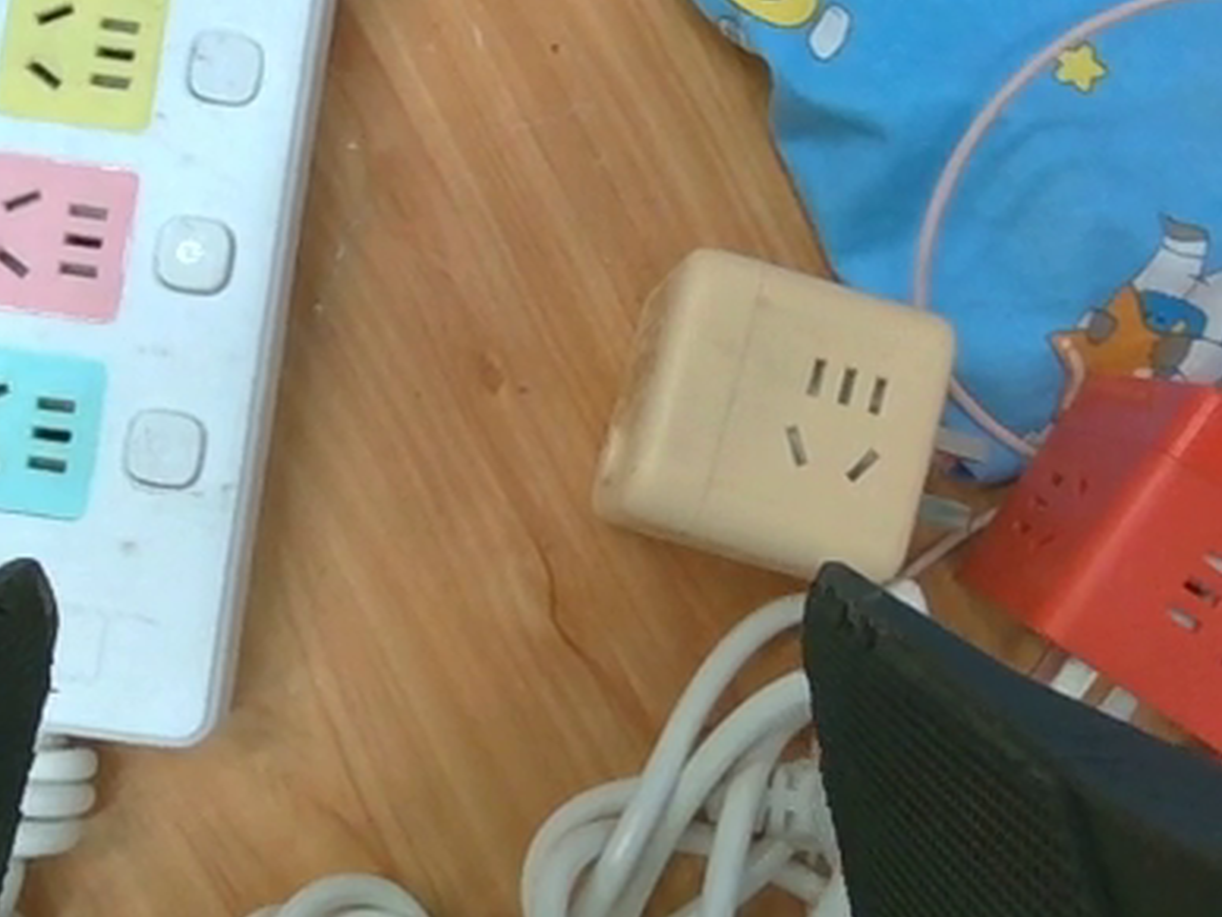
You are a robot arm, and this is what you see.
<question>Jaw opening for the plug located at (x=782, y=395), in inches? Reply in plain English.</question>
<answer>The plug located at (x=782, y=395) is approximately 2.4 inches in width.</answer>
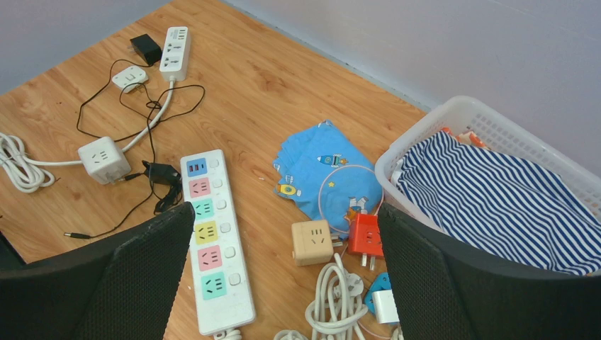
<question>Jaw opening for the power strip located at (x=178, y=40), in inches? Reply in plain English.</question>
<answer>The power strip located at (x=178, y=40) is approximately 2.2 inches in width.</answer>
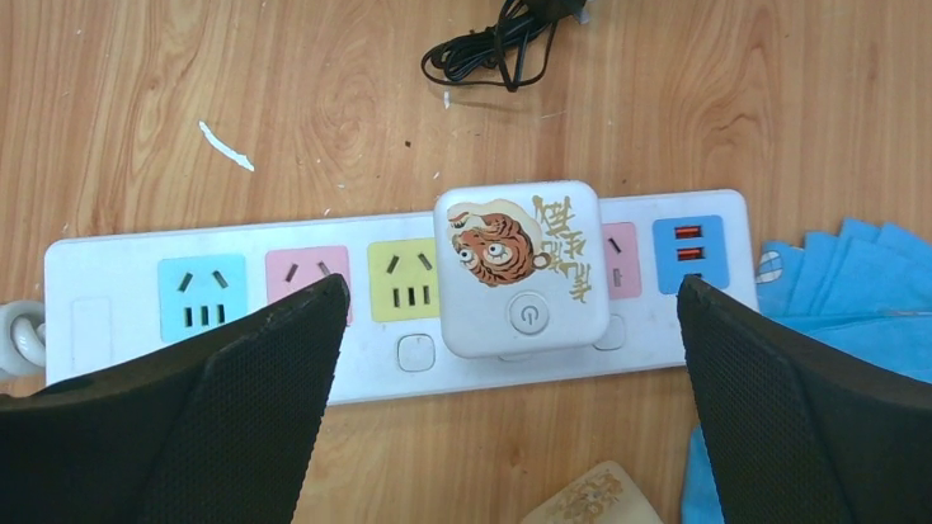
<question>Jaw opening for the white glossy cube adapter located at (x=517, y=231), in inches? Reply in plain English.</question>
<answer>The white glossy cube adapter located at (x=517, y=231) is approximately 2.2 inches in width.</answer>
